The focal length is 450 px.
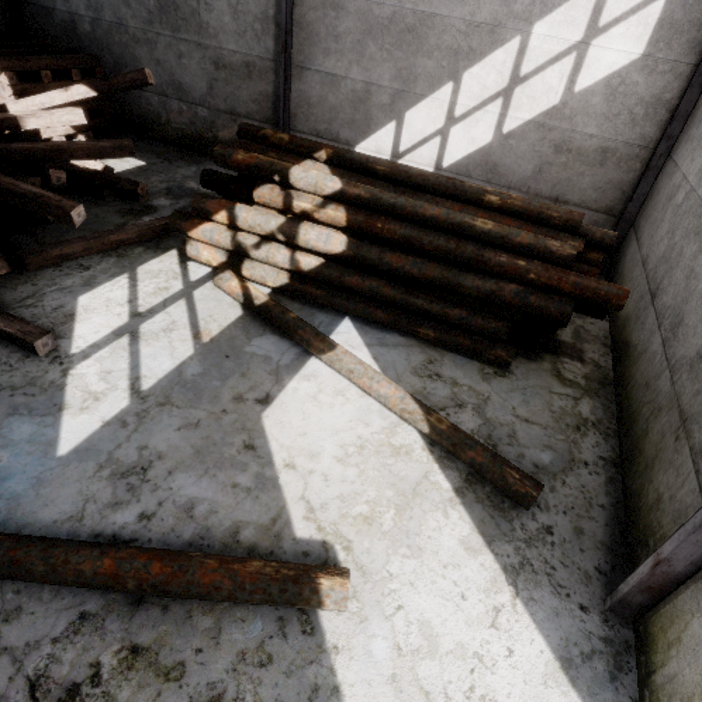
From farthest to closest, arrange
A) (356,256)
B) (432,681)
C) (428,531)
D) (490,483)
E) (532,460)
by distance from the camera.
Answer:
(356,256), (532,460), (490,483), (428,531), (432,681)

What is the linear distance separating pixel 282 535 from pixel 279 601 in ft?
2.29

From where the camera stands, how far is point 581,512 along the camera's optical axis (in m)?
4.65

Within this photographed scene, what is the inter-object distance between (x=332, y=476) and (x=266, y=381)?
162cm

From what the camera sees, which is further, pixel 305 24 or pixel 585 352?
pixel 305 24

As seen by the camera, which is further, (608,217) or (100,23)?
(100,23)

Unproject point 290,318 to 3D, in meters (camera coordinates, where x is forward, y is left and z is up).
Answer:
(6.32, 0.82, 0.44)

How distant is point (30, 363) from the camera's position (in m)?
5.48

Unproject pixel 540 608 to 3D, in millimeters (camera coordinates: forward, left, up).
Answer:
(3803, -1674, -2266)

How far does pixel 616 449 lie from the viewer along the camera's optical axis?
5460 millimetres

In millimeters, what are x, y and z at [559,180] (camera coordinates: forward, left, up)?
(9227, -4332, 3507)

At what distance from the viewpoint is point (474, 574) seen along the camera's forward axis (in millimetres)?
3986

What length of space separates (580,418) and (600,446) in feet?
1.59

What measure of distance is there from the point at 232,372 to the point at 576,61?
821cm

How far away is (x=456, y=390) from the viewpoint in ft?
19.7

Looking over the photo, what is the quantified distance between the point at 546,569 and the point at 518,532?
40 cm

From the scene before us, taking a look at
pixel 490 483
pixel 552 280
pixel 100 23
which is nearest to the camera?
pixel 490 483

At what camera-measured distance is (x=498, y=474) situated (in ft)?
15.2

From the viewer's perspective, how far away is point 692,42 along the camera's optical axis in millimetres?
7392

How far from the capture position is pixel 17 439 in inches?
182

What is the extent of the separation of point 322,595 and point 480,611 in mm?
1397

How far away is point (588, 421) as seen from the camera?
5815 millimetres

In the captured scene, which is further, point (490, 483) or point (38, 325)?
point (38, 325)
